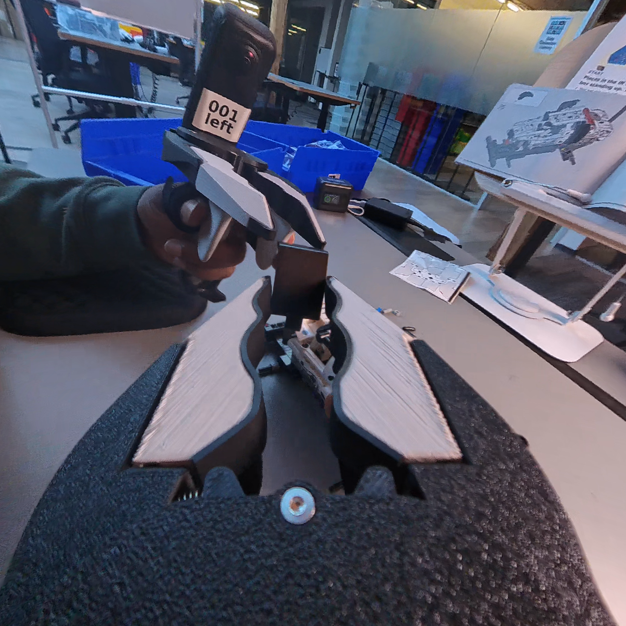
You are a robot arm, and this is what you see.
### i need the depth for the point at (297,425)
25.5cm.

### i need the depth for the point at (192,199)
19.1cm.

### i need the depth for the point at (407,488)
6.4cm.

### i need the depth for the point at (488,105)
368.2cm.

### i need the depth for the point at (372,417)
7.2cm.

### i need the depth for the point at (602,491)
27.8cm.

